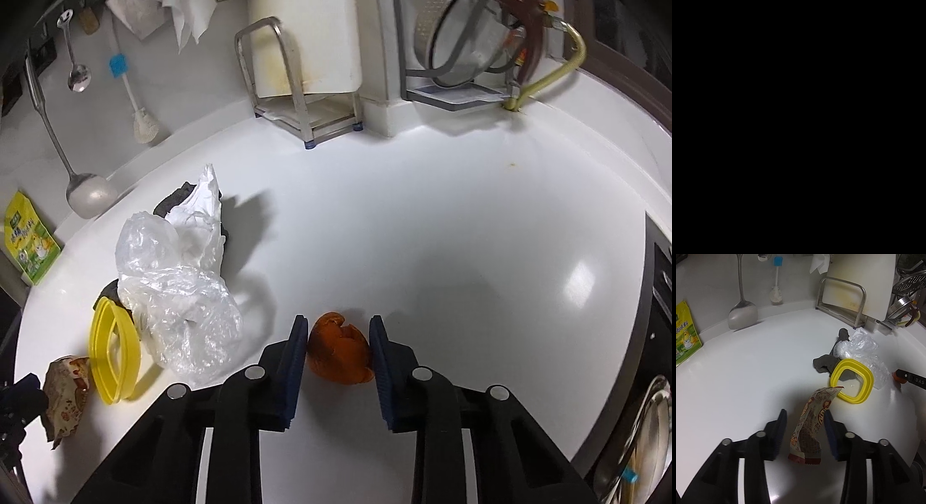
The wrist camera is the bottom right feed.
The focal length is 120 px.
Checking the dark grey rag @ (x=825, y=363) against the metal ladle @ (x=743, y=313), the farther from the camera turns out to be the metal ladle.
Taking depth into account, the metal ladle @ (x=743, y=313) and the dish brush @ (x=776, y=292) are 151 mm apart.
Of the white counter @ (x=738, y=379) and the dish brush @ (x=776, y=292), the more distant from the viewpoint is the dish brush.
The surface at (x=860, y=303) appears at a camera distance of 299 mm.
A straight line from the dark grey rag @ (x=825, y=363) to the white counter @ (x=738, y=379) would be 162 mm long.
The surface at (x=873, y=312) lies at roughly 288 mm from the camera.
From where the picture was taken, the surface at (x=850, y=417) is about 168 mm away.
